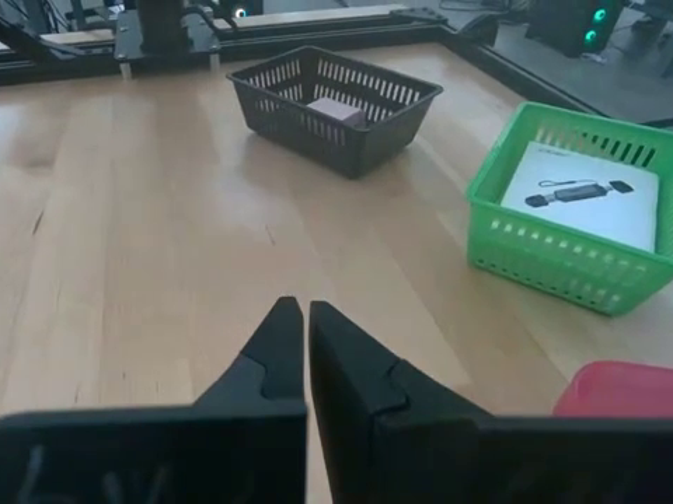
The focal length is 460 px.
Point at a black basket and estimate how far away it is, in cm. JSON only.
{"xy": [309, 74], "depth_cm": 46.2}
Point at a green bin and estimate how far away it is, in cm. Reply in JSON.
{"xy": [586, 268], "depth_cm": 25.0}
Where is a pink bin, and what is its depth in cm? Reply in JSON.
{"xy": [617, 389], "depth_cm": 16.1}
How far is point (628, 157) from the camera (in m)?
0.33
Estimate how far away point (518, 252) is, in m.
0.27
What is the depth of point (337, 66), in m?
0.44
